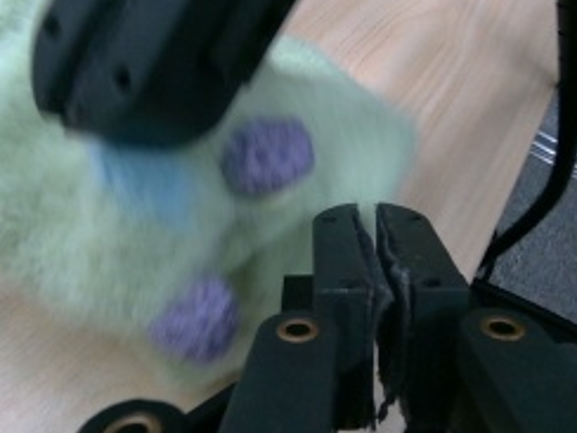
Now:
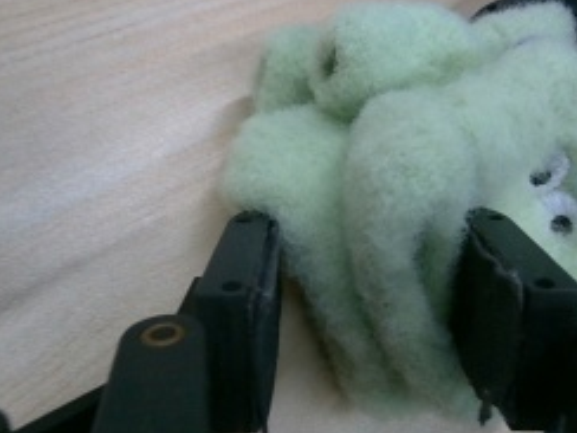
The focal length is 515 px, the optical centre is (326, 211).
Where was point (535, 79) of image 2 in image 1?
moved
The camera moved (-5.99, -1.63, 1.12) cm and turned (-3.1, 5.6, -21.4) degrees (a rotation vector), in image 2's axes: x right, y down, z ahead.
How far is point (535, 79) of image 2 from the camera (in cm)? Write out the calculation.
In image 1: it moved, so can't triangulate
Depth by eye ≈ 10.6 cm
